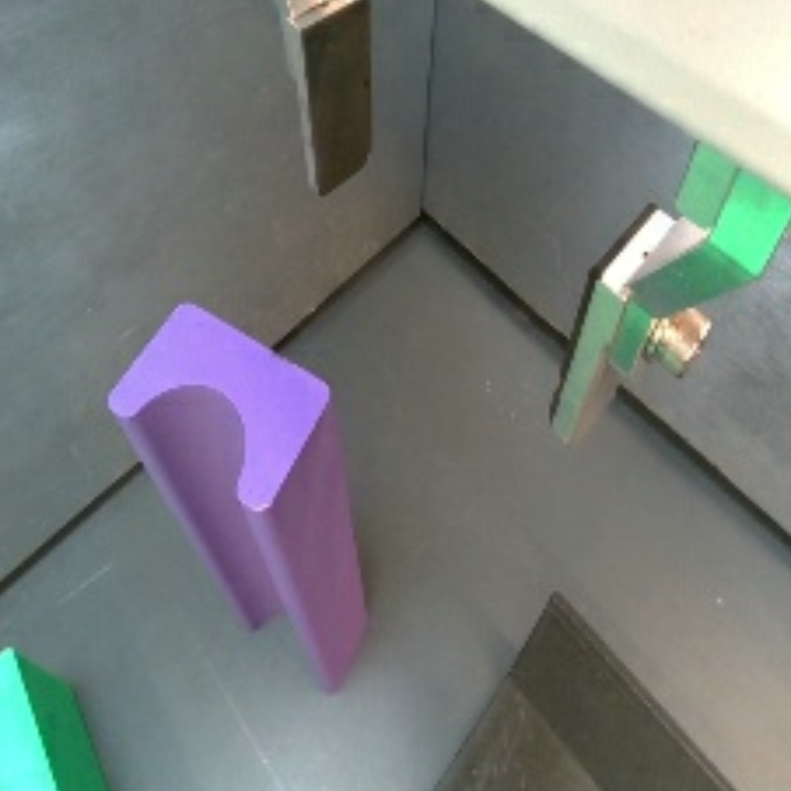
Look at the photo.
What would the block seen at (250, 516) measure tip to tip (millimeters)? 149 mm, roughly.
